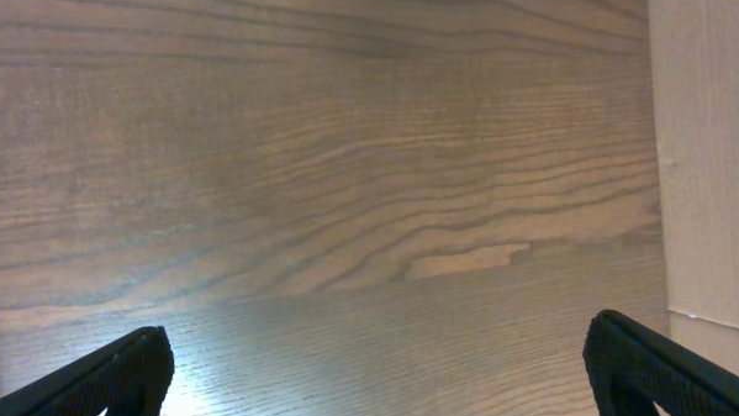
depth to the spot at pixel (188, 15) ... 311 mm
depth to the spot at pixel (273, 98) ... 326 mm
depth to the spot at pixel (153, 157) ... 306 mm
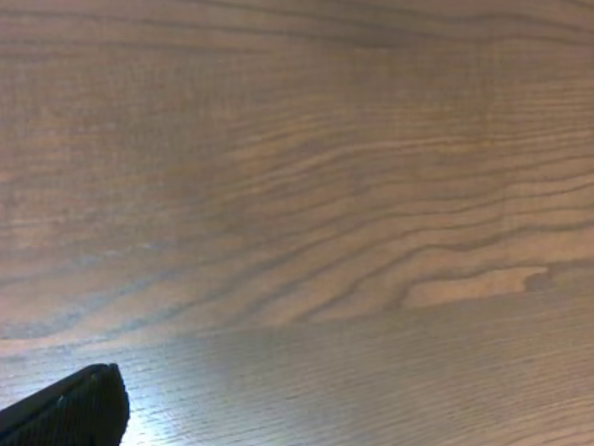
depth to the spot at pixel (259, 381) ... 335 mm
depth to the spot at pixel (500, 112) ... 352 mm
depth to the spot at pixel (501, 353) ... 353 mm
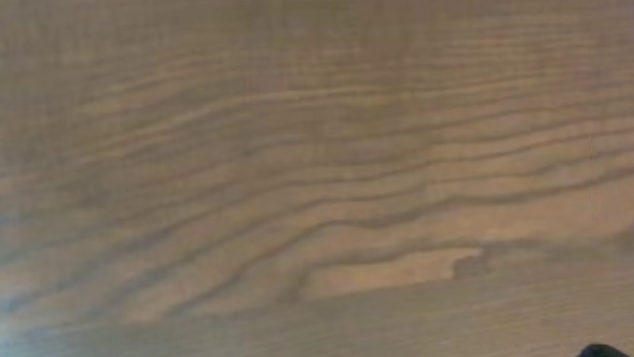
depth to the spot at pixel (381, 0) ... 374 mm
depth to the spot at pixel (118, 250) ... 316 mm
depth to the spot at pixel (339, 82) ... 364 mm
